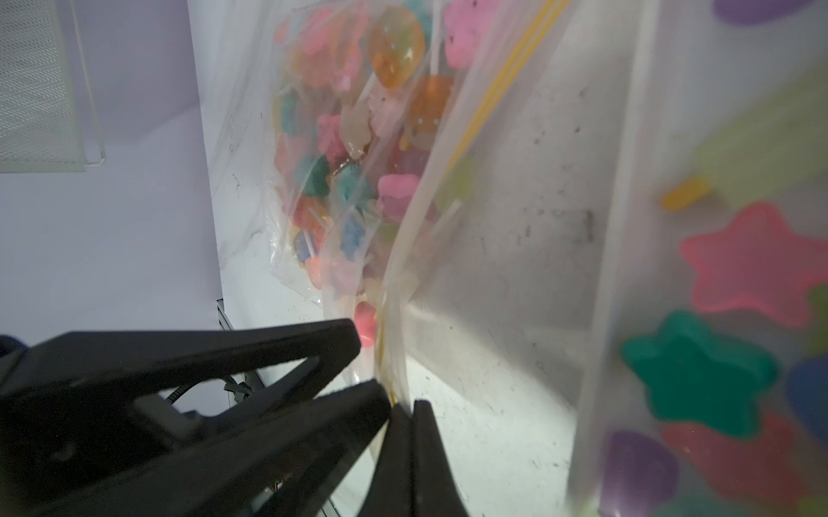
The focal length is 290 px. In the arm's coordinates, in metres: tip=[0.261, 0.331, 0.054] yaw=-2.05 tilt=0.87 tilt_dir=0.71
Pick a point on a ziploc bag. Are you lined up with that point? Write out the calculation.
Ziploc bag: at (395, 78)
Going straight down, the gripper lands at: (409, 417)
Offset right in the picture ≈ -0.028 m
Offset up in the picture ≈ 0.108 m
Picture right, in the arm's axes = (cos(yaw), sin(yaw)) = (cos(-2.05), sin(-2.05)) = (-0.461, -0.887)
Picture up, in the arm's axes = (-sin(yaw), cos(yaw)) = (0.887, -0.461)
Move = offset right * picture right + offset up * picture up = -0.028 * (-0.461, -0.887) + 0.108 * (0.887, -0.461) = (0.109, -0.025) m
New position = tip + move = (0.261, 0.331) + (0.109, -0.025) = (0.370, 0.306) m
Length of the move = sqrt(0.109^2 + (-0.025)^2) = 0.112 m
Lined up (within 0.02 m)? 0.112 >= 0.02, so no
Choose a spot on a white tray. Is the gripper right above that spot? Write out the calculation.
White tray: at (705, 67)
Going straight down, the gripper lands at: (409, 417)
Offset right in the picture ≈ 0.055 m
Offset up in the picture ≈ 0.091 m
Picture right, in the arm's axes = (cos(yaw), sin(yaw)) = (cos(-2.05), sin(-2.05)) = (-0.461, -0.887)
Picture up, in the arm's axes = (-sin(yaw), cos(yaw)) = (0.887, -0.461)
Move = offset right * picture right + offset up * picture up = 0.055 * (-0.461, -0.887) + 0.091 * (0.887, -0.461) = (0.055, -0.091) m
New position = tip + move = (0.261, 0.331) + (0.055, -0.091) = (0.316, 0.240) m
Length of the move = sqrt(0.055^2 + (-0.091)^2) = 0.106 m
Lined up (within 0.02 m)? 0.106 >= 0.02, so no
